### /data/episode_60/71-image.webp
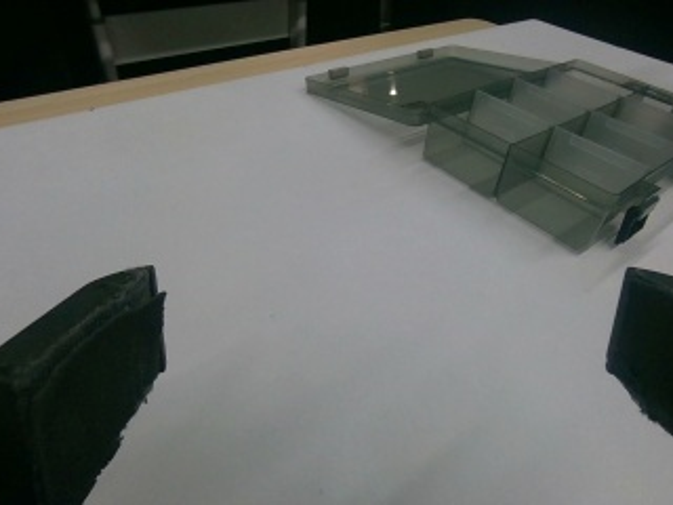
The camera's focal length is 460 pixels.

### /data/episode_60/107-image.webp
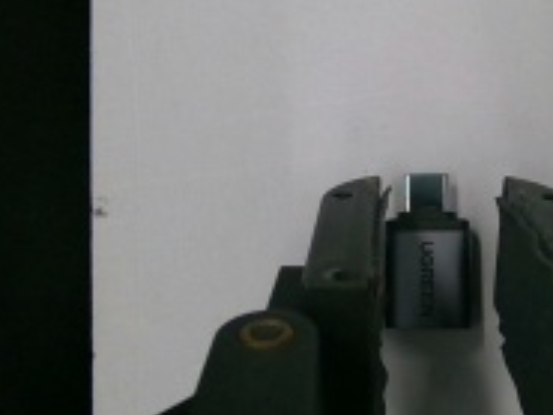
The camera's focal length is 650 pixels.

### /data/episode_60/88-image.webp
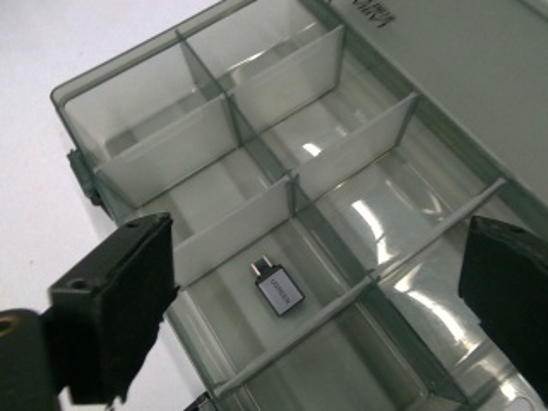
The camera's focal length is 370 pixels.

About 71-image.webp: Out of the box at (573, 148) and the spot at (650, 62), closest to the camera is the box at (573, 148).
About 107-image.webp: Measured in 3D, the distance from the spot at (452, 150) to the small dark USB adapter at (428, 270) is 0.034 m.
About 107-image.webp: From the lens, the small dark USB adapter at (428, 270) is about 0.089 m away.
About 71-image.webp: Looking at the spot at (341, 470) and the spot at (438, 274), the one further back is the spot at (438, 274).
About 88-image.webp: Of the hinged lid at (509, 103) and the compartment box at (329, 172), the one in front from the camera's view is the compartment box.
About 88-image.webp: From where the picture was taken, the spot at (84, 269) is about 0.069 m away.
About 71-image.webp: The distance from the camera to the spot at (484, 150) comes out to 0.283 m.
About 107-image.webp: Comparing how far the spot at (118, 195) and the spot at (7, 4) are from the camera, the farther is the spot at (7, 4).
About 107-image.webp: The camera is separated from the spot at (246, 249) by 0.120 m.
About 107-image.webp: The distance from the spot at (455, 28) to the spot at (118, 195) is 0.071 m.
